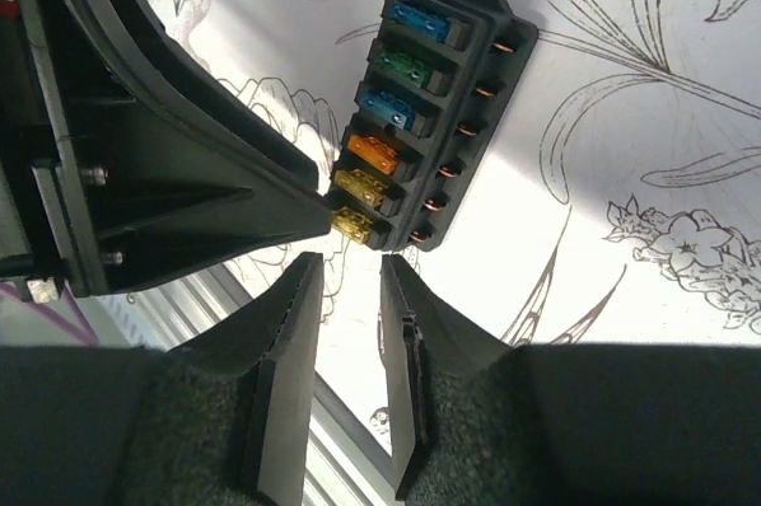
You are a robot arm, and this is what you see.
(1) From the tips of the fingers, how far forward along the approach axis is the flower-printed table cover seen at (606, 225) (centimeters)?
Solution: 2.0 cm
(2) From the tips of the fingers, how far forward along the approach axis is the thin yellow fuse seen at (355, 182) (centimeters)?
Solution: 4.0 cm
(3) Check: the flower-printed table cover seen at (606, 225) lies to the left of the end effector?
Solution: no
